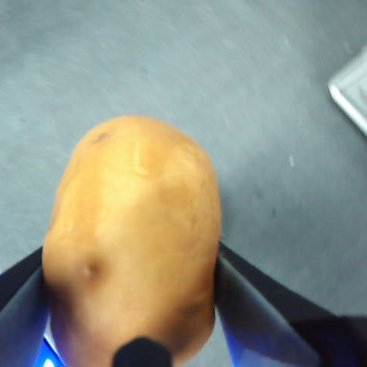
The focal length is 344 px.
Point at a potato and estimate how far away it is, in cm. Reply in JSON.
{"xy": [135, 237], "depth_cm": 8.9}
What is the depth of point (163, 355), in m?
0.071
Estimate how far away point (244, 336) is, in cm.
10.1
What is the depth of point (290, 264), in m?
0.363
